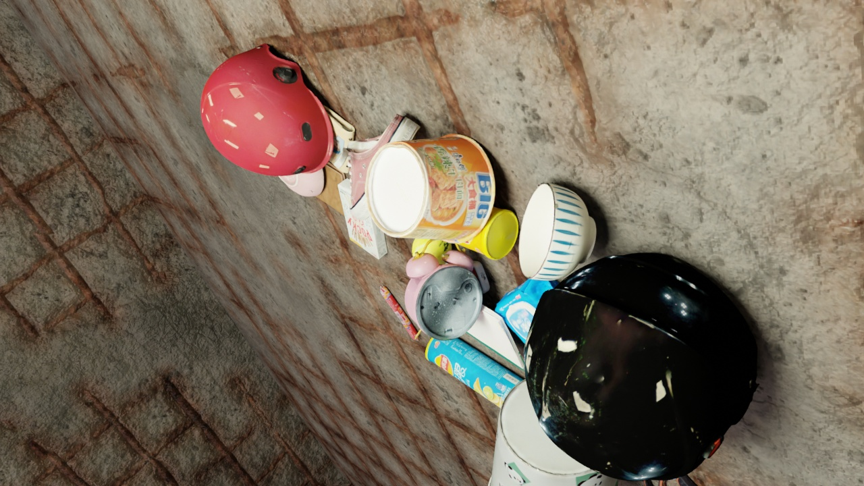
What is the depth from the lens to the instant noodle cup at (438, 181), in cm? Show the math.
Edges: (365, 189), (495, 188)
Real size parallel to the image plane: about 17.1 cm
Size in pixels = sqrt((495 - 365)^2 + (189 - 188)^2) = 130 px
Focal length: about 620 px
Depth = focal length * real size / size in pixels = 620 * 17.1 / 130 = 81.6 cm
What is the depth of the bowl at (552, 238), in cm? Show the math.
Edges: (551, 183), (551, 281)
Real size parallel to the image plane: about 11.7 cm
Size in pixels = 281 - 183 = 98 px
Depth = focal length * real size / size in pixels = 620 * 11.7 / 98 = 74.0 cm
